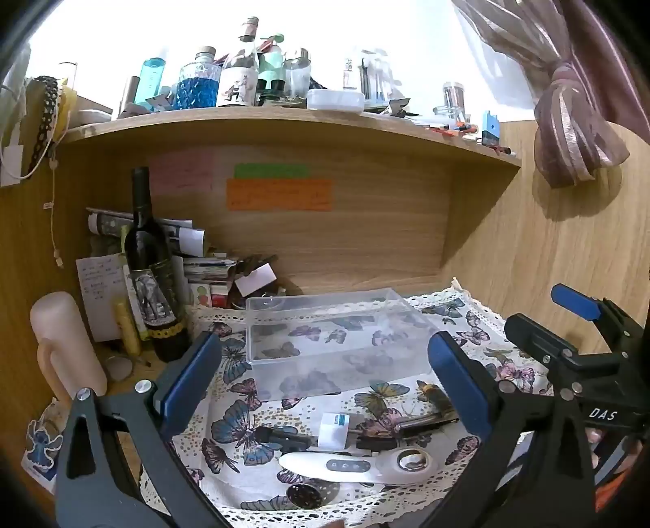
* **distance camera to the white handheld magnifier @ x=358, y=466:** 17.2 cm.
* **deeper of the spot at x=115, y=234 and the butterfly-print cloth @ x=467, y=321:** The butterfly-print cloth @ x=467, y=321.
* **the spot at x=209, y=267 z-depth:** 37.2 cm.
